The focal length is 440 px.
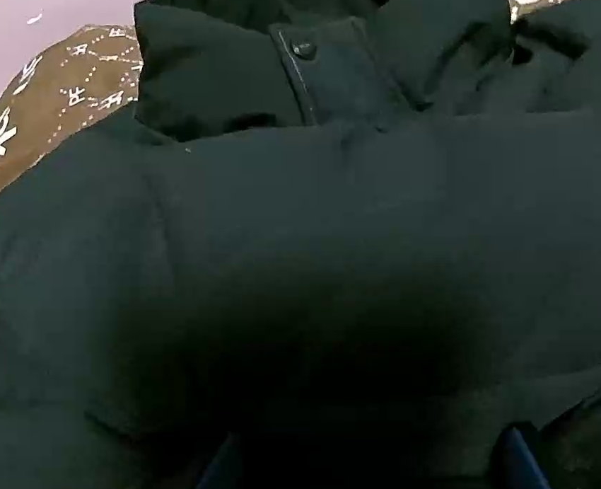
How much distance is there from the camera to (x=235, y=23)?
8.17 inches

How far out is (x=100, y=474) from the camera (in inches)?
4.17

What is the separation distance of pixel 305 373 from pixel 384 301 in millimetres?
28

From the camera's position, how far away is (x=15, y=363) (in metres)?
0.123

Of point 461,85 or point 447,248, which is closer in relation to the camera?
point 447,248

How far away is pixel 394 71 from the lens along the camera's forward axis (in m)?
0.201

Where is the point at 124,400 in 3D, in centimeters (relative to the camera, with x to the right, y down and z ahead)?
(-5.5, 4.4, 11.6)

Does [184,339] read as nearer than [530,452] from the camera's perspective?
No

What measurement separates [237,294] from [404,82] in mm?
144

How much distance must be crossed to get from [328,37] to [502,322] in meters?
0.163

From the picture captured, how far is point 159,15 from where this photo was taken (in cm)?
18.0

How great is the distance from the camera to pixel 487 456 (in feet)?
0.310

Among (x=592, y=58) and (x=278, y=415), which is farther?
(x=592, y=58)

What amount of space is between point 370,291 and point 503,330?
0.122ft

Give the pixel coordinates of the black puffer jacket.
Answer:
(366,238)

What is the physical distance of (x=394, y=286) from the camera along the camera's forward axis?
0.110m

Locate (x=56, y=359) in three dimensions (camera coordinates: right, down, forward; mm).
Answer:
(-81, 33, 122)

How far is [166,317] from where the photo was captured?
0.122m
